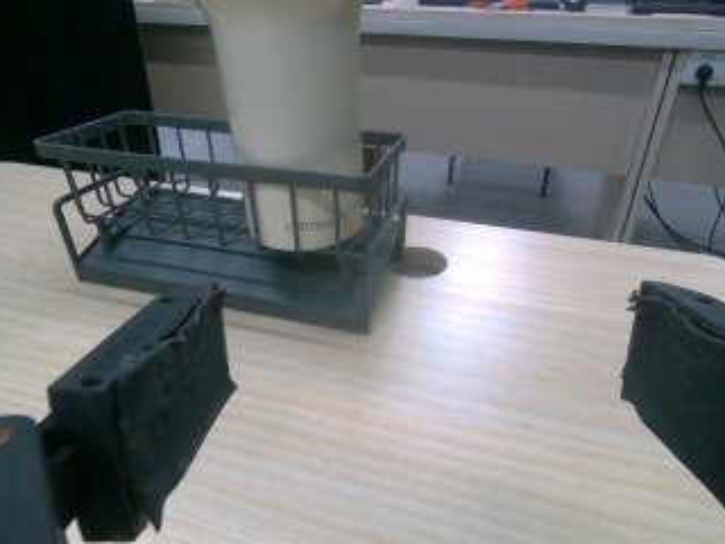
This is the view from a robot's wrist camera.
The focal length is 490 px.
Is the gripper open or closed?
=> It is open.
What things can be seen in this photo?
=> Wire rack, pale container, wooden tabletop, gripper jaws, socket, cables
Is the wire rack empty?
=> No, there is a pale container standing in it.
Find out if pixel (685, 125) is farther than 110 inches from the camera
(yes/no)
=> No.
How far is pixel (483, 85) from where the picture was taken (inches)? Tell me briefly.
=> 55.6 inches or so.
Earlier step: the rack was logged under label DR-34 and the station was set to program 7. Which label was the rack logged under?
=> The rack was logged under label DR-34.
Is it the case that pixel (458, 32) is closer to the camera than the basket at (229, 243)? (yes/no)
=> No.
